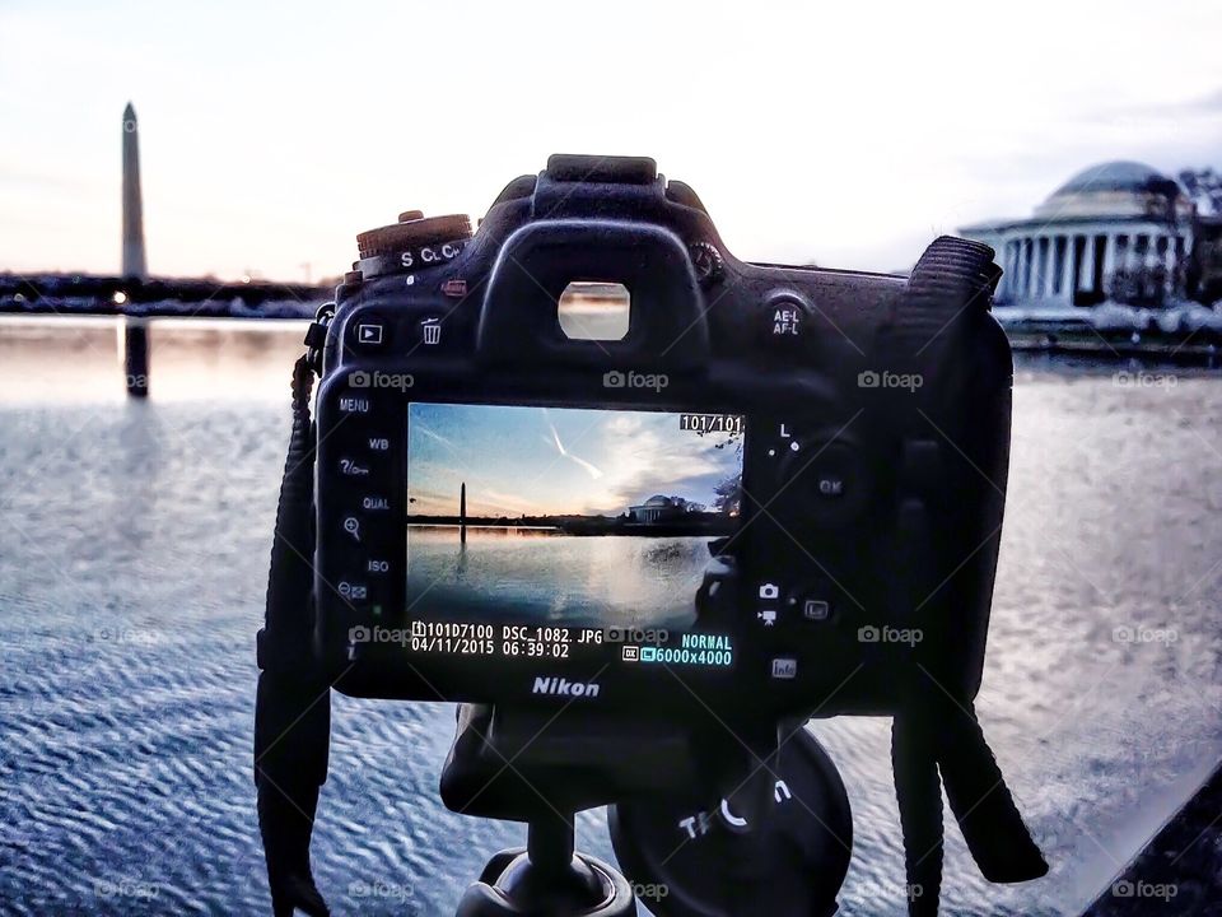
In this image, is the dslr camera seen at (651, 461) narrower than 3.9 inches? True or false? False
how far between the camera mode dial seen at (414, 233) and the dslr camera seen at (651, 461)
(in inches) Approx. 2.6 inches
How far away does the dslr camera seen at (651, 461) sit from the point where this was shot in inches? Approx. 13.2 inches
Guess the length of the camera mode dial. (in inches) Approx. 0.9 inches
